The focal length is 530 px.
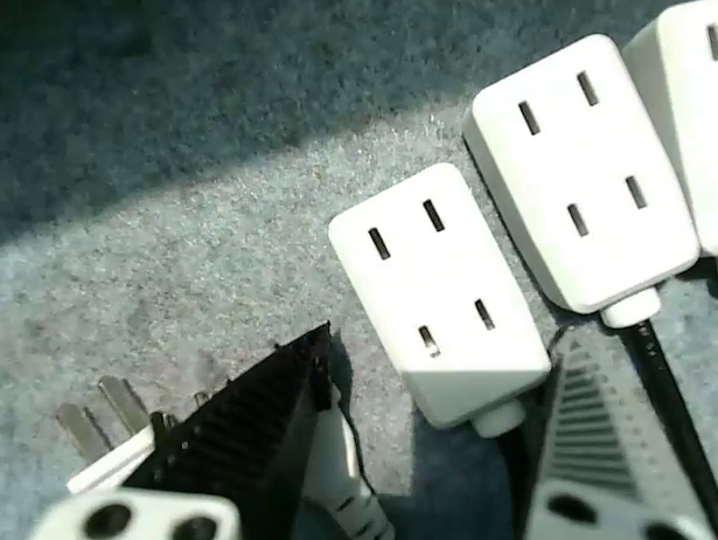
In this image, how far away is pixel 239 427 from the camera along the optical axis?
9.4 cm

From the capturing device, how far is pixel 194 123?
0.377 feet

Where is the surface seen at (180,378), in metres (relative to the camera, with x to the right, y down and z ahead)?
(-0.040, 0.024, 0.119)

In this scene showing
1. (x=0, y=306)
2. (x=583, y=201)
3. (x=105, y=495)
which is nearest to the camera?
(x=105, y=495)

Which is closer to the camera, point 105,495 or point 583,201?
point 105,495

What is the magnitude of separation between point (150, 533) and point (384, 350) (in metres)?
0.06

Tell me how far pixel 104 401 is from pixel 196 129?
6.4 centimetres

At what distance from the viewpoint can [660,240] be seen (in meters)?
0.10

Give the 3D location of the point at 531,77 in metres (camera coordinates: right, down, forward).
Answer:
(0.033, -0.036, 0.100)

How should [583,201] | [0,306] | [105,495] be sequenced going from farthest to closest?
1. [0,306]
2. [583,201]
3. [105,495]

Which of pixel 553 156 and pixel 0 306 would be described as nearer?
pixel 553 156

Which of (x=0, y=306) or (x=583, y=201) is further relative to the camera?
(x=0, y=306)

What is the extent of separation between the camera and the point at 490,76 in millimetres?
109

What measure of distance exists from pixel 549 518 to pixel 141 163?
0.10 metres

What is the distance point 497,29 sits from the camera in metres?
0.11

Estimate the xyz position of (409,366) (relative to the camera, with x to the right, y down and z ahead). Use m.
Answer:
(0.010, 0.019, 0.102)

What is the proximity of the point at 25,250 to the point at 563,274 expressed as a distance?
116mm

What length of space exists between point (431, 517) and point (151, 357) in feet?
0.23

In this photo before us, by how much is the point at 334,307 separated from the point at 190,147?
4.7 centimetres

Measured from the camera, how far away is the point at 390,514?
11.8 centimetres

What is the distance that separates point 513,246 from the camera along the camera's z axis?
116 millimetres

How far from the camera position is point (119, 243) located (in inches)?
4.64

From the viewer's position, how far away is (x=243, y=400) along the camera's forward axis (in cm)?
10.0
